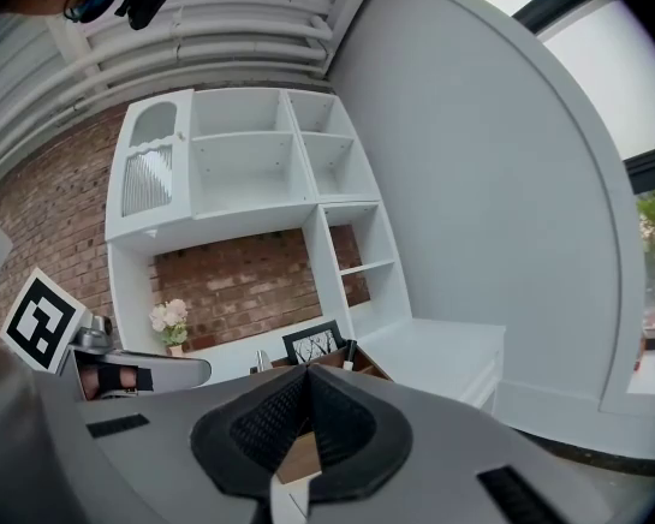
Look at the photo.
distance from camera to the spot at pixel (161, 311) (cm)? Just the number.
Answer:
44.3
Depth reading at the spot at pixel (466, 298) (cm)? Just the number.
Answer:
71.0
How far do you reckon the spot at pixel (466, 298) is from the spot at pixel (161, 311) (cm)? Just the number.
Answer:
120.2
What's the depth of the spot at pixel (369, 152) in this frame (cm)? Just the number.
Answer:
105.0
Which is nearer in depth, the spot at pixel (256, 186) or the spot at pixel (352, 284)?
Answer:
spot at pixel (256, 186)
Find the distance between the spot at pixel (172, 341) and the camera. In cm, please. Just the number.
Answer:
47.7
Work out how far the spot at pixel (356, 285) is from the camera's viewpoint. In cm, please. Just the number.
Answer:
95.9
How far is it from the spot at pixel (356, 285) over to the spot at pixel (352, 284) (cm)? Just the number.
Answer:
2.3
